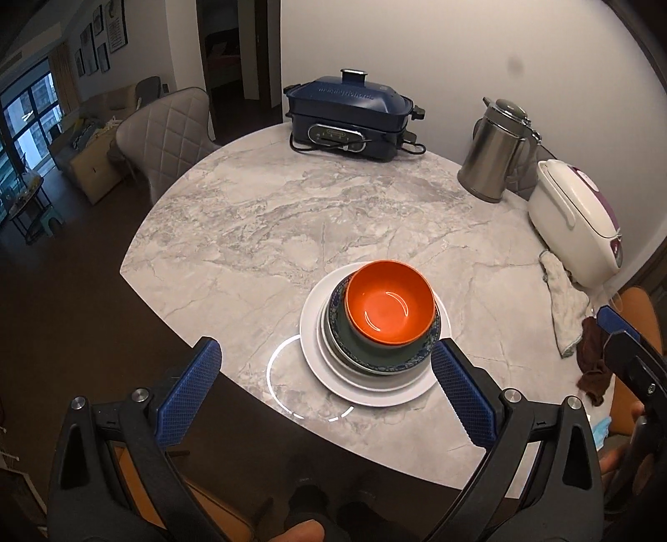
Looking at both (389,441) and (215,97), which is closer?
(389,441)

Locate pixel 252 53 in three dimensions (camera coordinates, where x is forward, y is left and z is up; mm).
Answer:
(2284, 907, 2674)

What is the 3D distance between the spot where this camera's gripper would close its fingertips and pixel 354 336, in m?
0.185

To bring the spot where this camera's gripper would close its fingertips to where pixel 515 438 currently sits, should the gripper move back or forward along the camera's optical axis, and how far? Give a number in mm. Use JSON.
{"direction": "back", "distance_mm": 84}

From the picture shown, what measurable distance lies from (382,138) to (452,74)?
62.1 centimetres

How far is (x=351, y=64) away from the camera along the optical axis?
929 millimetres

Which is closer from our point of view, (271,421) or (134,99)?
(271,421)

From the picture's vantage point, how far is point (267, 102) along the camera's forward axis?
271.0 cm

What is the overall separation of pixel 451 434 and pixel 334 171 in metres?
0.613

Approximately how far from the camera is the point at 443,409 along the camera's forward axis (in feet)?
1.017

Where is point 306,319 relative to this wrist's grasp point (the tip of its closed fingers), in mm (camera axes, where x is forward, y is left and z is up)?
(233, 28, -38)

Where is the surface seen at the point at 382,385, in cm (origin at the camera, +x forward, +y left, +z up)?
(30.3, -7.4, -15.1)

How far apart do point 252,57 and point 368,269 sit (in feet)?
11.350

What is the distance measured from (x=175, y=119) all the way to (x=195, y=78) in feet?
4.298

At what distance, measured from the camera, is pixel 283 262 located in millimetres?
450

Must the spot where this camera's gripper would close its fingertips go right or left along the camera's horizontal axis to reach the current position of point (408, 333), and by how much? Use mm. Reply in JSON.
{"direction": "right", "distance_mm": 106}

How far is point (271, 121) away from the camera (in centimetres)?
244.2

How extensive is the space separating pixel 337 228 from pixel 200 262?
0.896 feet

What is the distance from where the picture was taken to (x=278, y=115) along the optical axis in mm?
2546

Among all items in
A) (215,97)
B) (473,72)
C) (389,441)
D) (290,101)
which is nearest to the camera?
(389,441)

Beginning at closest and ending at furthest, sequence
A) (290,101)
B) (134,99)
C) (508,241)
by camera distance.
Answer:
(508,241) → (290,101) → (134,99)

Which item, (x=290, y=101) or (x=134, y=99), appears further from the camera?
(x=134, y=99)

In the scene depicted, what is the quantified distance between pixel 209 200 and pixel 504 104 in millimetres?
769

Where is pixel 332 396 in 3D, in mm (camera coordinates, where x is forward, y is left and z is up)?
(324, -9, -176)

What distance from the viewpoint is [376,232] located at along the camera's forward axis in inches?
19.75

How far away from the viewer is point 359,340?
0.304 metres

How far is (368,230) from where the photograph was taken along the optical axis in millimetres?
504
